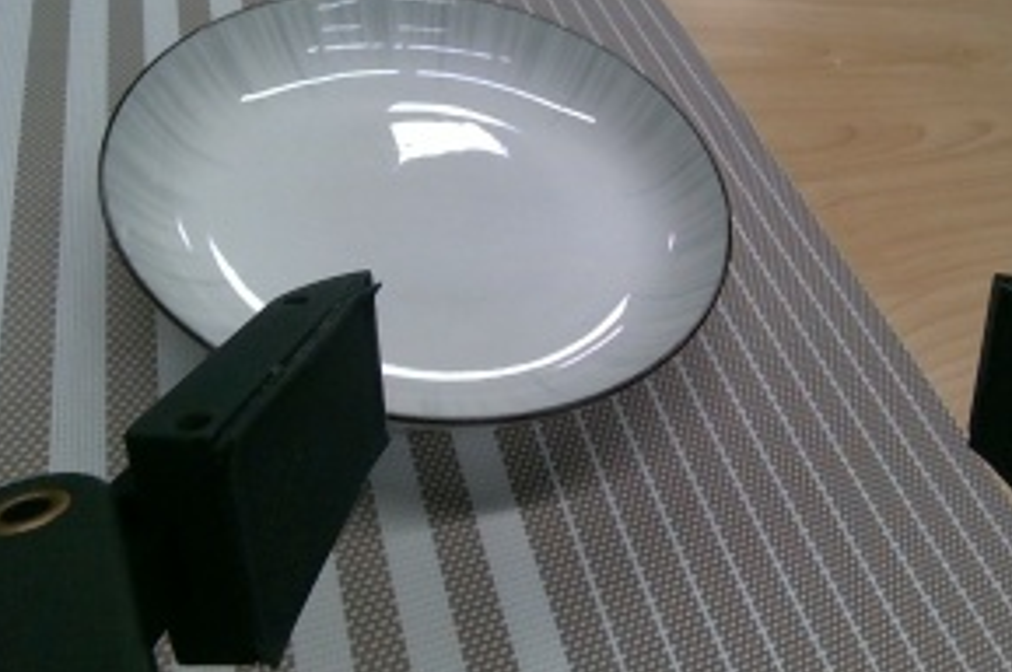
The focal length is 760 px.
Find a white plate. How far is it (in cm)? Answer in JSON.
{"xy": [397, 134], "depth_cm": 26.6}
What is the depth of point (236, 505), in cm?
6.3
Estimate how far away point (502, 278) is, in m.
0.239
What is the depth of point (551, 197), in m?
0.263
